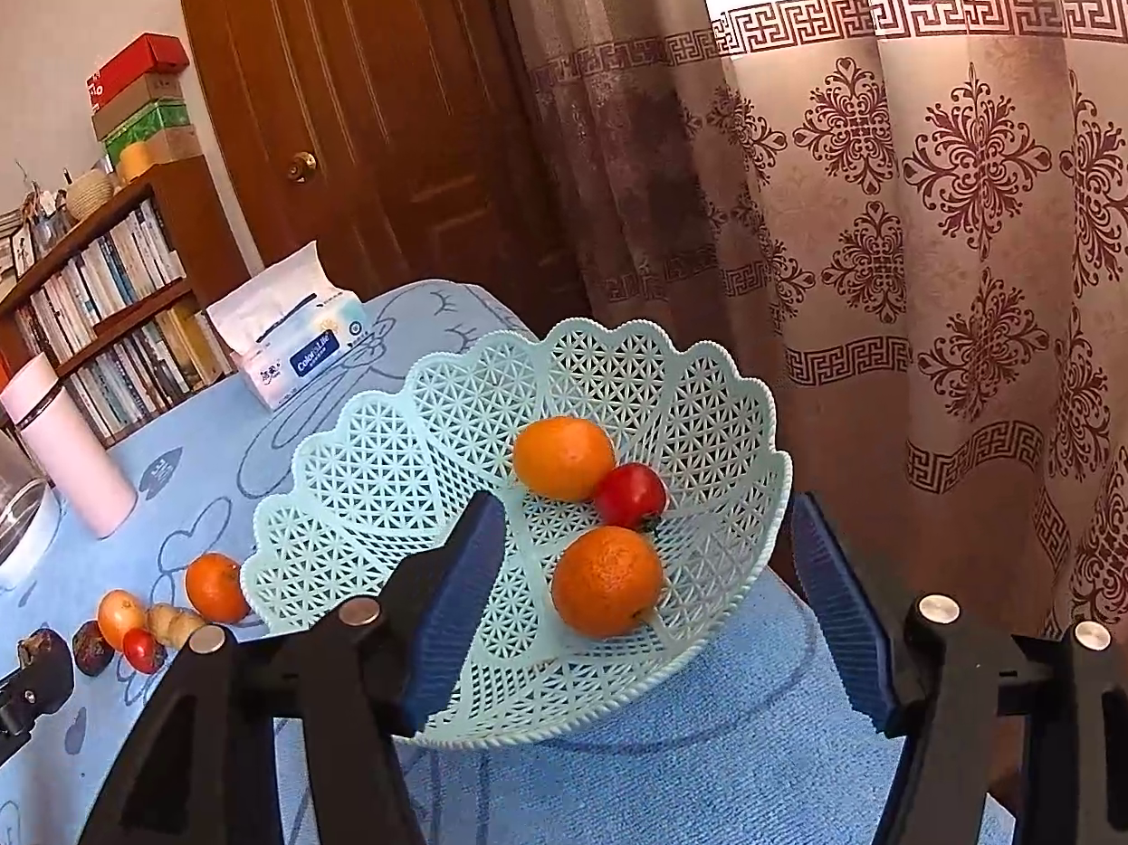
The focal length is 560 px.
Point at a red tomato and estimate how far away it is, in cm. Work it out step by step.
Position in the image: (632, 492)
Edges: (599, 512), (660, 479)
Size in the image = sqrt((660 - 599)**2 + (512 - 479)**2) = 69 px
True size ~ 2.8 cm
Depth = focal length * true size / size in the image = 560 * 2.8 / 69 = 22.7 cm
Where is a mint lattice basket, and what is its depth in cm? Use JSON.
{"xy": [380, 488], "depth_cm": 24.5}
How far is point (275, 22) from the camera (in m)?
0.90
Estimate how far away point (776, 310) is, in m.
0.68
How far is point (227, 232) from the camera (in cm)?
105.2
